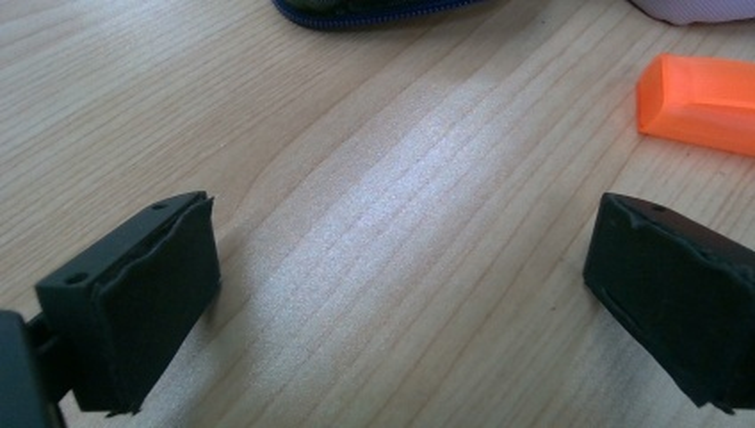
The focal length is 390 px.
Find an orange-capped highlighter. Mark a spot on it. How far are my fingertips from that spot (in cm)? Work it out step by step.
Where the fingertips would meet: pixel (412, 221), depth ≈ 11.2 cm
Orange-capped highlighter: pixel (695, 91), depth ≈ 10.4 cm
Ahead = object depth - fingertip depth = 10.4 - 11.2 = -0.8 cm
Right of the fingertips ≈ 7.6 cm
Down from the fingertips ≈ -3.5 cm
Distance = √(ahead² + right² + down²) = √((-0.8)² + 7.6² + (-3.5)²) = 8.4 cm
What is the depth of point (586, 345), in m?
0.09
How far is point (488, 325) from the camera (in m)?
0.09
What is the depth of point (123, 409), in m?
0.06
